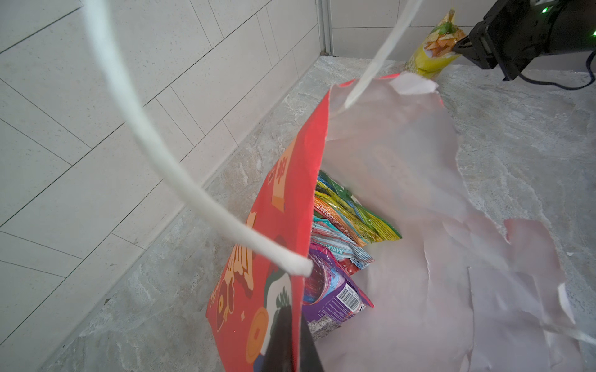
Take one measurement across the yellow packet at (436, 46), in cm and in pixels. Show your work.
Physical span ≈ 7.1 cm
Edges: (426, 37), (453, 60)
Apparent span = √((453 - 426)² + (60 - 37)²) = 35 px
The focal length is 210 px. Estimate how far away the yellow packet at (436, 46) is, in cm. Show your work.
Depth = focal length × physical span / apparent span = 210 × 7.1 / 35 = 42.6 cm
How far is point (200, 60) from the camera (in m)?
0.449
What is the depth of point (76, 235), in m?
0.377
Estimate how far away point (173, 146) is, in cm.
46.3
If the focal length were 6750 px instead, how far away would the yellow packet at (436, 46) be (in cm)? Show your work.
Depth = focal length × physical span / apparent span = 6750 × 7.1 / 35 = 1369.3 cm
